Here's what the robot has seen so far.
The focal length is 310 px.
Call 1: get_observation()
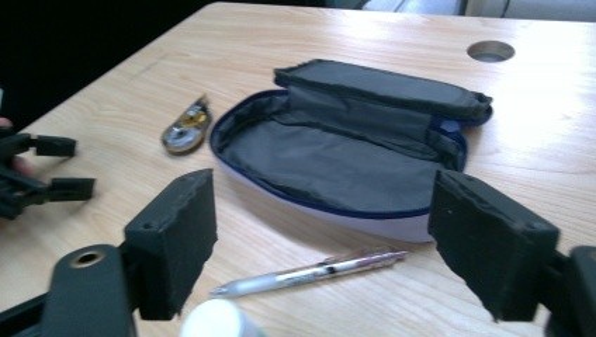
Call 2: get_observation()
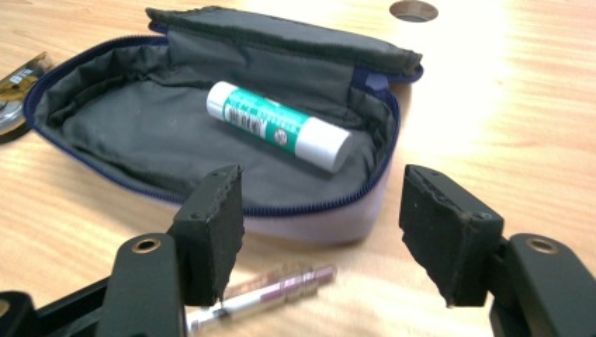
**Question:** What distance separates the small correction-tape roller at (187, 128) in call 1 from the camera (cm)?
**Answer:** 36

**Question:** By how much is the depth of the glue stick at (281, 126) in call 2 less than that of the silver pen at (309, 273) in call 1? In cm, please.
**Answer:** 4

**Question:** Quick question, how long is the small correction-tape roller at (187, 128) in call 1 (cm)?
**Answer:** 7

